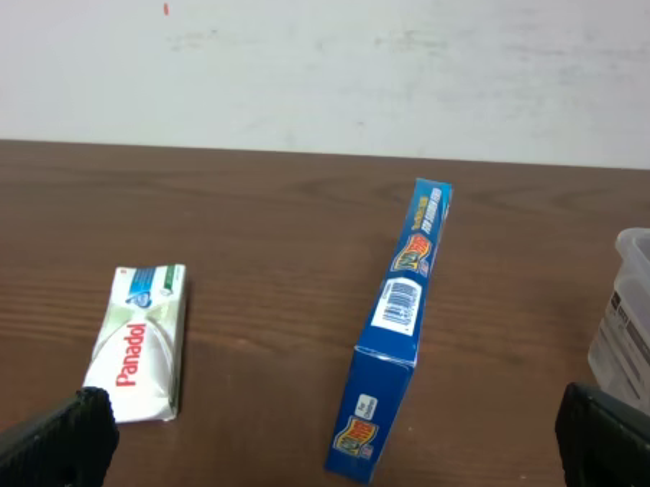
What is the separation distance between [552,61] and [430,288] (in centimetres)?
32.9

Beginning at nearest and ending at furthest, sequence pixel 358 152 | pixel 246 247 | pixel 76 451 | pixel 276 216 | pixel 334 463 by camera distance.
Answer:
pixel 76 451, pixel 334 463, pixel 246 247, pixel 276 216, pixel 358 152

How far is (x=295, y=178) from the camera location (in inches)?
21.54

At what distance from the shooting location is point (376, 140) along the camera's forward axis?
0.589 metres

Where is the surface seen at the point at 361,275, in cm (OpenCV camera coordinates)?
(3.1, 2.7, 40.2)

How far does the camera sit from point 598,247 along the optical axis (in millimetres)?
447

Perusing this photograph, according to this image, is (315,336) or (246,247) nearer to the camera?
(315,336)

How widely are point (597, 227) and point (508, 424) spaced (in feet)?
0.938

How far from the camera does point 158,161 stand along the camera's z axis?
57.3 centimetres

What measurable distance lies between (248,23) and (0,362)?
0.406m

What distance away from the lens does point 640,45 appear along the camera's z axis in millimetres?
515

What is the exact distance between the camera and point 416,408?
291mm

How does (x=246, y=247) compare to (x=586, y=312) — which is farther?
(x=246, y=247)

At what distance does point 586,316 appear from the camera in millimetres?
367

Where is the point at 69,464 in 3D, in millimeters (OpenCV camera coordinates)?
(-44, 39, 81)

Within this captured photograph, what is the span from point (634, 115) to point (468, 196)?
241 mm

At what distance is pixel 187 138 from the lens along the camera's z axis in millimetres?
597

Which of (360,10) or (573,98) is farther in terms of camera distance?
(573,98)

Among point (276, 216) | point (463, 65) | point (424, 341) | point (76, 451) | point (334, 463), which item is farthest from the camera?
point (463, 65)

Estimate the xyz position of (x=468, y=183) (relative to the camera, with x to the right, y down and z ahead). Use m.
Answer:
(0.169, -0.071, 0.550)

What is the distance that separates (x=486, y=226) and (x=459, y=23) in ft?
0.743

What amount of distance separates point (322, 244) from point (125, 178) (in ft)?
0.845

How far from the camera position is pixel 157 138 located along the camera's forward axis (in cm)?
59.9
